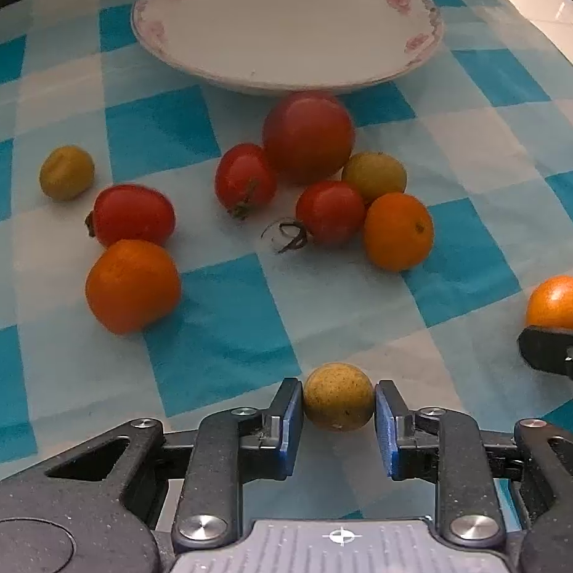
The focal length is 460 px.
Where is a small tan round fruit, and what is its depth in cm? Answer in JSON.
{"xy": [337, 390], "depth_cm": 14.4}
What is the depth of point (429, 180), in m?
0.231
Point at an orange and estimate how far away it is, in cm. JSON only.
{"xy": [132, 284], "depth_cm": 14.9}
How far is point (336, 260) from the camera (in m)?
0.201
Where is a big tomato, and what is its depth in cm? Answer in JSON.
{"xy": [310, 134], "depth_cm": 19.3}
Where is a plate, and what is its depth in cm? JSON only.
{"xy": [268, 17], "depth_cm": 25.9}
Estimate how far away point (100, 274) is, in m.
0.147
